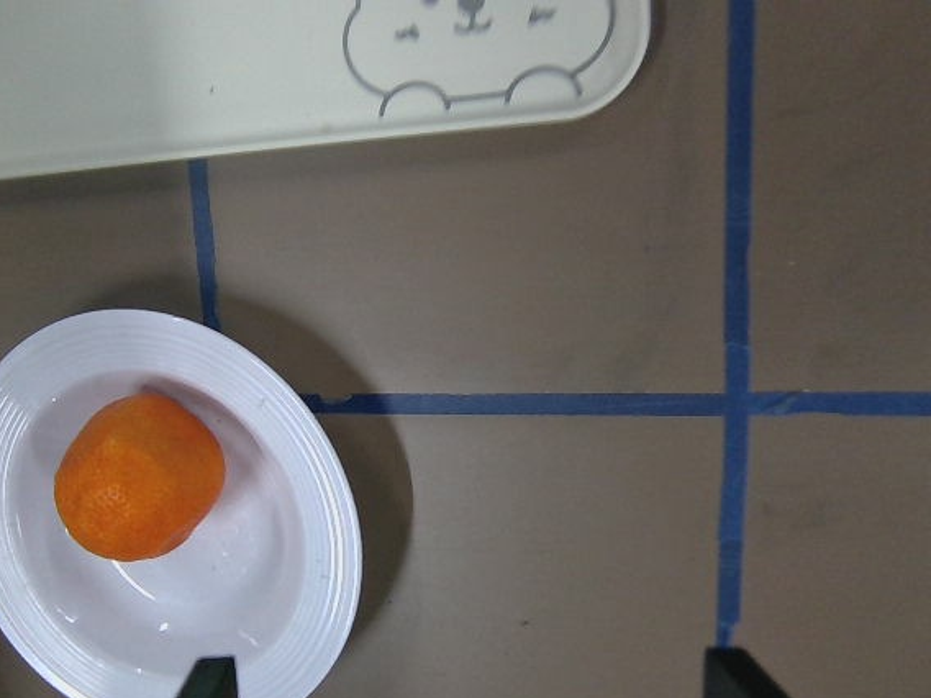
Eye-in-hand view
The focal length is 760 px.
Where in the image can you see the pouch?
can't see any pouch
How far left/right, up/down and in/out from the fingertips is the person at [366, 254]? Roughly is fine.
not visible
